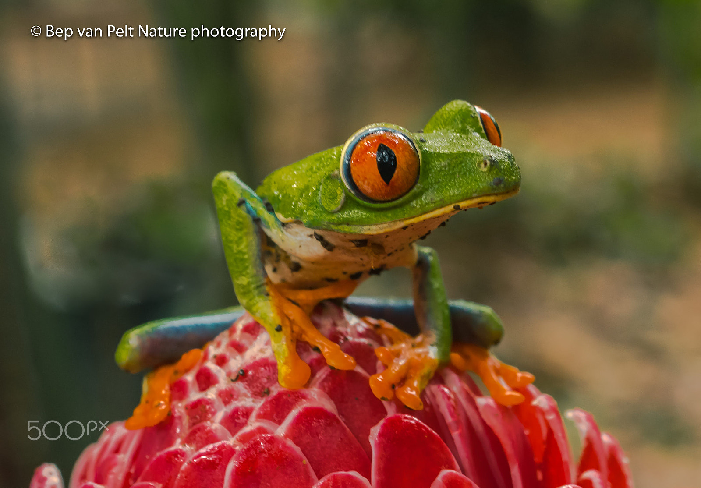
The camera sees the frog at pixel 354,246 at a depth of 0.098 m.
